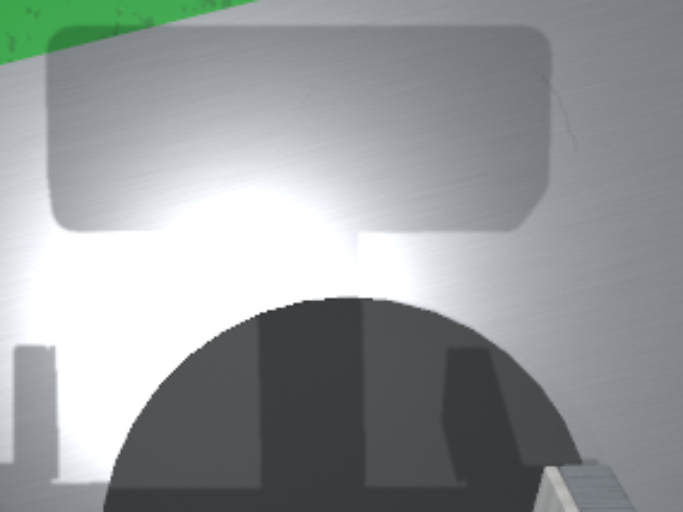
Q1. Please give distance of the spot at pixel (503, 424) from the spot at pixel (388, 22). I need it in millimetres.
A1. 82 mm

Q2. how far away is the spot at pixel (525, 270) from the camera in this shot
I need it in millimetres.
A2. 172 mm

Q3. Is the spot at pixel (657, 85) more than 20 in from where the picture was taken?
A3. no

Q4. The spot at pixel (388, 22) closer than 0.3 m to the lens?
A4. yes

